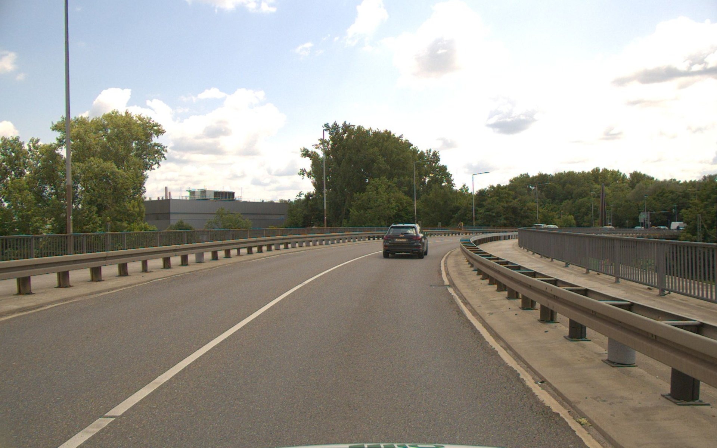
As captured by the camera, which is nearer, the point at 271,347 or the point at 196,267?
the point at 271,347

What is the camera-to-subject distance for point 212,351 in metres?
7.13

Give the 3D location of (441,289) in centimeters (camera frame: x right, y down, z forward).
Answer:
(180, 155, 1408)

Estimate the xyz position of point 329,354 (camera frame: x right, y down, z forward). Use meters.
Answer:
(-0.41, 1.49, 7.04)

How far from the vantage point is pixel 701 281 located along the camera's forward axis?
9858mm

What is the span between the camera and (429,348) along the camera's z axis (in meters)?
7.50

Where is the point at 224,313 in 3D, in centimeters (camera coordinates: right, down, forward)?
(-235, 148, 1010)

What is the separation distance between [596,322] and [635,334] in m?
0.91

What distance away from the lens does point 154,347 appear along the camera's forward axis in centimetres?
729

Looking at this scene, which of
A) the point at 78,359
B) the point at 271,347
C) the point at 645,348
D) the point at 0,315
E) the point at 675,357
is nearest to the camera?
the point at 675,357

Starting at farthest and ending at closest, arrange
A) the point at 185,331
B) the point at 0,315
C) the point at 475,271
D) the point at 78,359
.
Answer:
1. the point at 475,271
2. the point at 0,315
3. the point at 185,331
4. the point at 78,359

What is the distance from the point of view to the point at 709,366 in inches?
160

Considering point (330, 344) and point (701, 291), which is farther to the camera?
point (701, 291)

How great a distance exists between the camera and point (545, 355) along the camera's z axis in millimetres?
6817

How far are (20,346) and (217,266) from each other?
12.6 metres

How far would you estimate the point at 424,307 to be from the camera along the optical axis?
11.2 meters

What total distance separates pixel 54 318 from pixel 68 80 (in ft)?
36.9

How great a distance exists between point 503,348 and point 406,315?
2.90m

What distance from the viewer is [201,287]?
1393 cm

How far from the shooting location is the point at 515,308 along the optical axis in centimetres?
1015

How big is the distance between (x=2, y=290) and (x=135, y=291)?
2.65m

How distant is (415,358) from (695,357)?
126 inches

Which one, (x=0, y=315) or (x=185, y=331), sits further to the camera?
(x=0, y=315)
